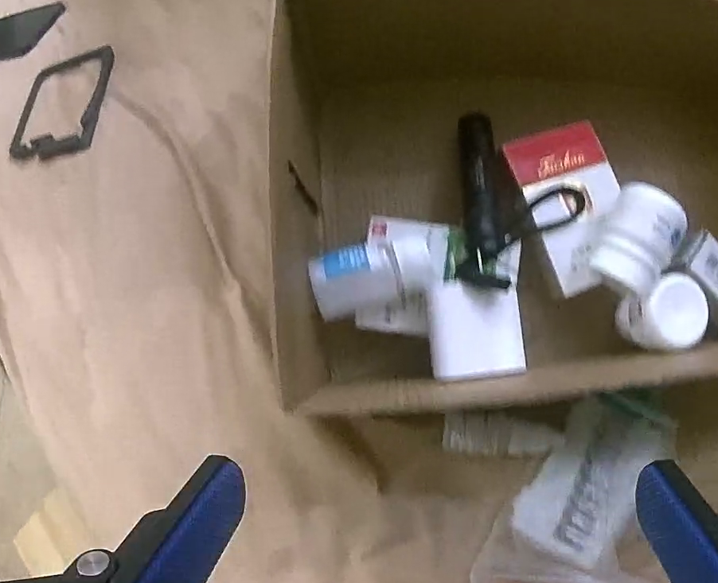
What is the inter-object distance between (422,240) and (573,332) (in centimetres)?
9.6

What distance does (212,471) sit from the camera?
96 millimetres

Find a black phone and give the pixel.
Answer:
[12, 33]

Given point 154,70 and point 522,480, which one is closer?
point 522,480

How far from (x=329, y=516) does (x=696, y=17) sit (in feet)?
1.114

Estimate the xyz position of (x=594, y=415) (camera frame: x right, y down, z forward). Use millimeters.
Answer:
(122, 65, 230)

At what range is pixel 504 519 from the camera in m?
0.227

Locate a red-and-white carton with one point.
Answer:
[559,209]

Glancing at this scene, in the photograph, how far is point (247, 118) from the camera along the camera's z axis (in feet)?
1.071

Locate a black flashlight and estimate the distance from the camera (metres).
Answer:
(479, 184), 0.245 metres

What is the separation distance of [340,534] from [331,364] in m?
0.092

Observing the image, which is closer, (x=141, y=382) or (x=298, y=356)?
(x=298, y=356)

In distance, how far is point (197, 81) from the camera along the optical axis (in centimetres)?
34.6

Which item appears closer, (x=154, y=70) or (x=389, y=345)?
(x=389, y=345)

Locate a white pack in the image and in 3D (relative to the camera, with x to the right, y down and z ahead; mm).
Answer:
(585,503), at (113, 108, 215)

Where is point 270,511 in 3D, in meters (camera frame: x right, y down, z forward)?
(-0.052, 0.119, 0.248)

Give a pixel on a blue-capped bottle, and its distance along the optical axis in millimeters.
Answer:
[350,280], 230 millimeters

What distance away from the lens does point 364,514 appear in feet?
0.788

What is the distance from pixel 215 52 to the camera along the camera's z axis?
0.349 meters

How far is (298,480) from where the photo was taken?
0.823ft

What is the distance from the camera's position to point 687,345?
0.206 meters

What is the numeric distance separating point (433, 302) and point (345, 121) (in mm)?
138
